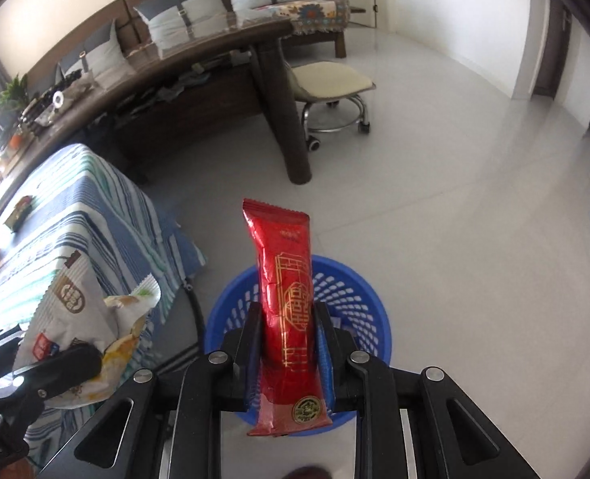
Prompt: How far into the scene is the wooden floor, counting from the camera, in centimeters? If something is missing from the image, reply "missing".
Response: missing

Prompt: is the surface at (413, 292) closer than 100 cm to the camera
Write 1 for yes and 0 for no.
Response: 1

Prompt: What is the distance between the camera and the red wrapper, in centimeters? If something is missing from the image, reply "missing".
Response: 10.6

Prompt: Estimate how far the surface at (369, 307) lies from the surface at (130, 110) in the physical scene. Use centimeters.
Response: 97.2

